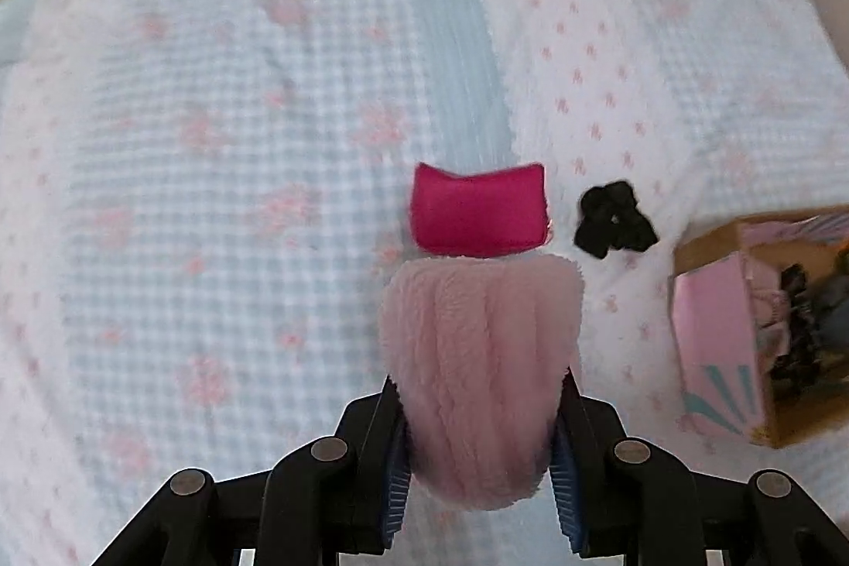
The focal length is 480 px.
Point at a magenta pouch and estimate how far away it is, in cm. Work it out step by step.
Position in the image: (479, 221)
Opposite edges: (408, 210), (547, 211)
Span in pixels = √((547 - 408)² + (211 - 210)²) = 139 px
Real span ≈ 10.0 cm
Distance = focal length × real span / span in pixels = 480 × 10.0 / 139 = 34.5 cm
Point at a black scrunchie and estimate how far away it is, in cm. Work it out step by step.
Position in the image: (613, 219)
Opposite edges: (607, 183), (617, 250)
Span in pixels = √((617 - 607)² + (250 - 183)²) = 68 px
Real span ≈ 5.4 cm
Distance = focal length × real span / span in pixels = 480 × 5.4 / 68 = 38.1 cm
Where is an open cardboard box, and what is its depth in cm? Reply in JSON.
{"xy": [810, 322], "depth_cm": 35.5}
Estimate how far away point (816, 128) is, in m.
0.46
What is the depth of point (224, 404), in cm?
31.0
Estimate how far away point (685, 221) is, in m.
0.40
